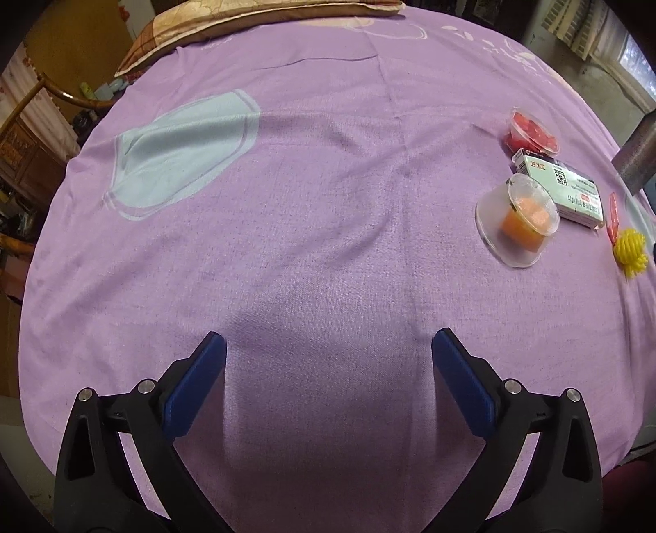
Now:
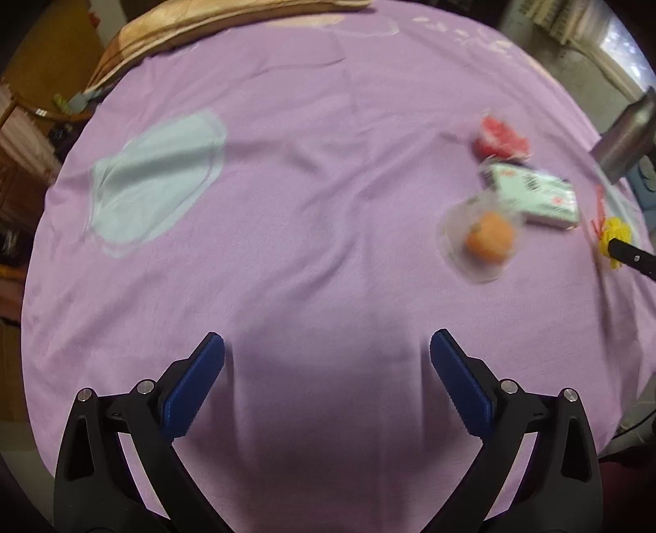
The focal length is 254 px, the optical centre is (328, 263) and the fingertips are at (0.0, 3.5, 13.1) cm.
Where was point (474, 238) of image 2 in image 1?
[513, 217]
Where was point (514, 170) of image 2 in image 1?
[545, 163]
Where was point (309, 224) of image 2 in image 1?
[344, 195]
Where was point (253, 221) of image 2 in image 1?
[285, 188]
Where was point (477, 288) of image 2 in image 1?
[513, 273]
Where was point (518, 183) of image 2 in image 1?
[548, 174]
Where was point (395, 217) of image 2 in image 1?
[432, 196]
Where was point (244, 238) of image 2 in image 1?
[274, 204]
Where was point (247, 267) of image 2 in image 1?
[275, 233]
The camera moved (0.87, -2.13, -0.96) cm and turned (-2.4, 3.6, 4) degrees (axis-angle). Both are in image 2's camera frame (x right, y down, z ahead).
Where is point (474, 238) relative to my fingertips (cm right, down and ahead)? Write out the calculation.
In image 1: (513, 217)
Lens distortion: too large to triangulate
Estimated depth ≈ 12.5 cm
Right of the camera ≈ 8.2 cm
Down from the camera ≈ -1.4 cm
From the fingertips = (right, down, depth) − fingertips = (8.2, -1.4, 12.5) − (0.0, 3.5, 13.1) = (8.2, -4.9, -0.6) cm
Between the fingers? no
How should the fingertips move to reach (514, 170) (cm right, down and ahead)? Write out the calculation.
In image 1: (545, 163)
Lens distortion: too large to triangulate
Estimated depth ≈ 14.4 cm
Right of the camera ≈ 14.1 cm
Down from the camera ≈ -7.0 cm
From the fingertips = (right, down, depth) − fingertips = (14.1, -7.0, 14.4) − (0.0, 3.5, 13.1) = (14.1, -10.5, 1.3) cm
Between the fingers? no
